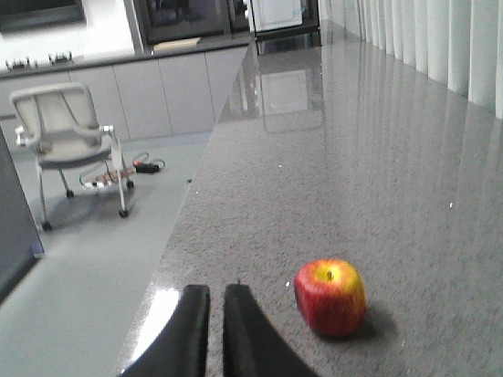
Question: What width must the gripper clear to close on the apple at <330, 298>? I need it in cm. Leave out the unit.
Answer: 6.6

